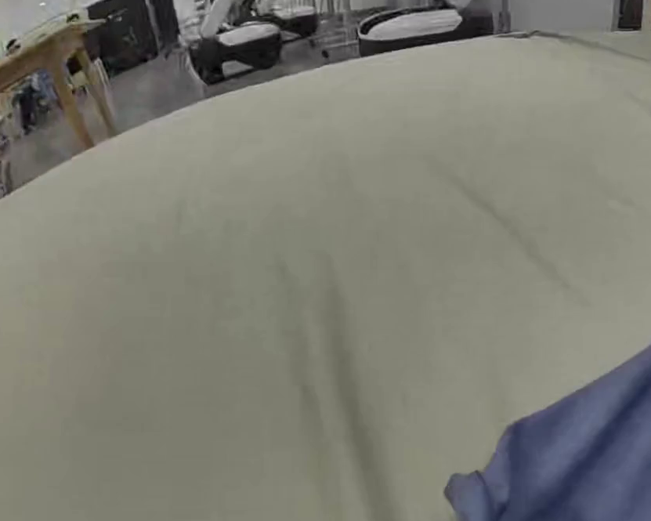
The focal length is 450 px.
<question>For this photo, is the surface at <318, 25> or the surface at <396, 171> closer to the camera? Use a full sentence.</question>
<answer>Between the surface at <318, 25> and the surface at <396, 171>, the one that comes first in depth is the surface at <396, 171>.</answer>
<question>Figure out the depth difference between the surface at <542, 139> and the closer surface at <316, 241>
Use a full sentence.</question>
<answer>Subtracting the depth of the surface at <316, 241> from that of the surface at <542, 139> gives 6.3 centimetres.</answer>
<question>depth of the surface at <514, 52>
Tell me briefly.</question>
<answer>The depth of the surface at <514, 52> is 68.2 centimetres.</answer>
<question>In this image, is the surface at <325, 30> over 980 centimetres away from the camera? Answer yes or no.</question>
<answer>no</answer>
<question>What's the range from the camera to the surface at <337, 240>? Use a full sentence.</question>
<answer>The z-distance from the camera to the surface at <337, 240> is 29.1 centimetres.</answer>
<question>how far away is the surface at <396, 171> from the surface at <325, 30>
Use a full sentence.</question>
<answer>The Euclidean distance from the surface at <325, 30> to the surface at <396, 171> measures 460.0 centimetres.</answer>
